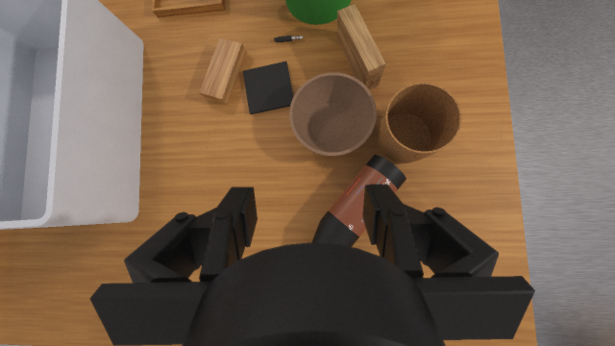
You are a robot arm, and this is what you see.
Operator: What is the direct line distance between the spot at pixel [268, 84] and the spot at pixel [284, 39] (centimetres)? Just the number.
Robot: 6.1
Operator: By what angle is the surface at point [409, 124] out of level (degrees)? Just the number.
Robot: 0
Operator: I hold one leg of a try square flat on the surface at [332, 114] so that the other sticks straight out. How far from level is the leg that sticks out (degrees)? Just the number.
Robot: 90
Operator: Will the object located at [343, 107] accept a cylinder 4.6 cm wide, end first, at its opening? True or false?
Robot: true
